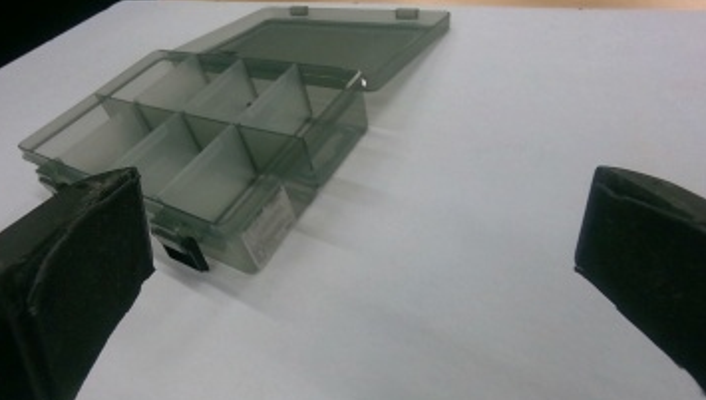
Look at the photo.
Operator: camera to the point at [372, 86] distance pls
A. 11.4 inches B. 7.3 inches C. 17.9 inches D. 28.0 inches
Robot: A.
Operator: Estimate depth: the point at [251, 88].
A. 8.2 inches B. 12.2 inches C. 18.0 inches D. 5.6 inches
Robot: B.
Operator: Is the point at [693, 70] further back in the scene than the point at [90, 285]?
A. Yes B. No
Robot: A.
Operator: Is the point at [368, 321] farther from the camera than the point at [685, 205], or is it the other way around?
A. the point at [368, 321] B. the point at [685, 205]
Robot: A.
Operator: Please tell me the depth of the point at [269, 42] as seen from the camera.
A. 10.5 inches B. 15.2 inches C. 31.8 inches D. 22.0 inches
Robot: B.
